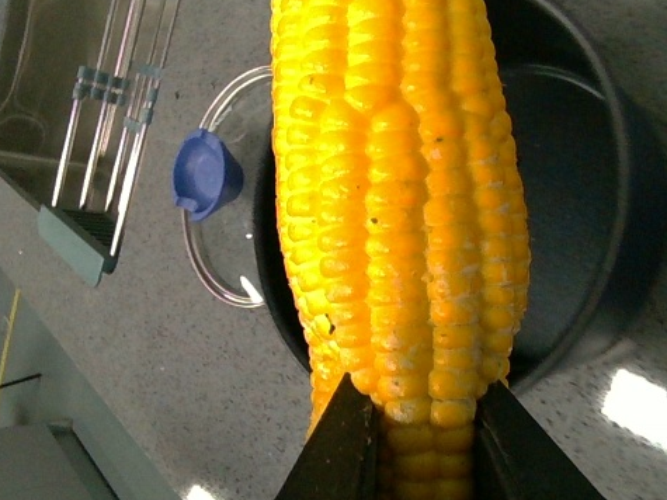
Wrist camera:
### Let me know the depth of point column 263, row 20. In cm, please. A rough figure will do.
About 41 centimetres.

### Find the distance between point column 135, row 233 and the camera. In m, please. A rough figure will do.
About 0.53 metres.

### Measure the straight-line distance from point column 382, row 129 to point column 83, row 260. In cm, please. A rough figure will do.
About 57 centimetres.

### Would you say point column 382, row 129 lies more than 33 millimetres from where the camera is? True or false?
True.

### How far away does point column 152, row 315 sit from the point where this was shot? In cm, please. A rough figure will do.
About 49 centimetres.

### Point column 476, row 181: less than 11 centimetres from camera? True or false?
True.

